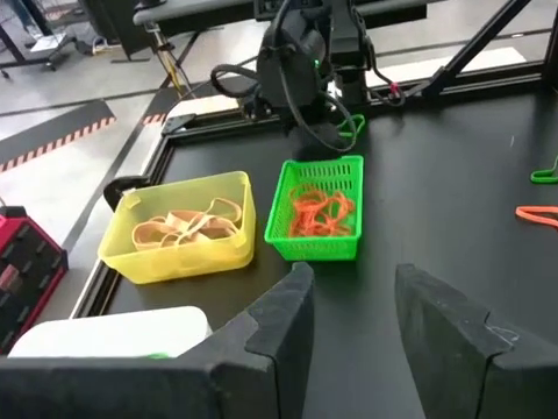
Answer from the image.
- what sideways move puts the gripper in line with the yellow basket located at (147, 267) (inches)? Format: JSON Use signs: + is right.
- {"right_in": -9.1}
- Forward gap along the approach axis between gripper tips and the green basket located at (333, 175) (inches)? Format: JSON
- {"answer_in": 16.5}
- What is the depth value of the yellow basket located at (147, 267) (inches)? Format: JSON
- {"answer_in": 18.5}
